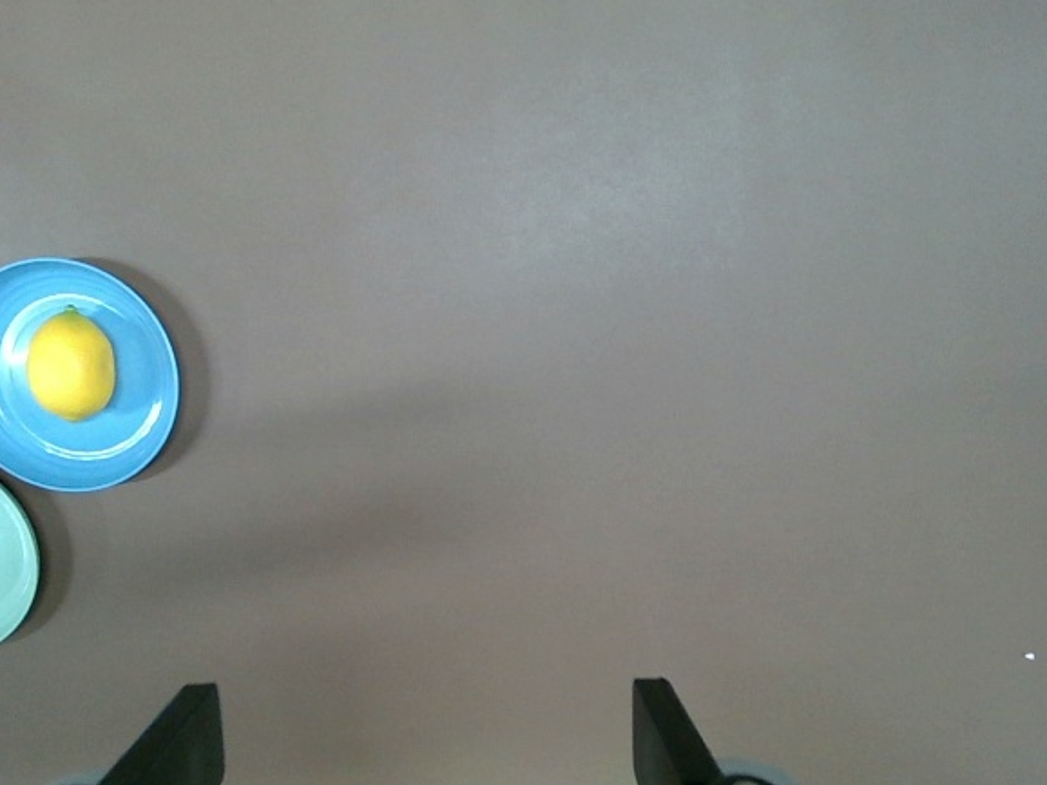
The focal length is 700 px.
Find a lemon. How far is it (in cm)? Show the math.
Pixel: (73, 363)
Edges: (38, 400), (104, 335)
Size in pixels = √((104 - 38)² + (400 - 335)²) = 93 px
Physical size ≈ 7.1 cm
Distance from the camera = focal length × physical size / size in pixels = 700 × 7.1 / 93 = 53.4 cm
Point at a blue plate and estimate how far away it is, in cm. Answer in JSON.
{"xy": [0, 432], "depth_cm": 60.3}
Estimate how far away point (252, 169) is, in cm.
57.3
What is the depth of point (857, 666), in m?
0.658
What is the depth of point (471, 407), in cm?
61.1
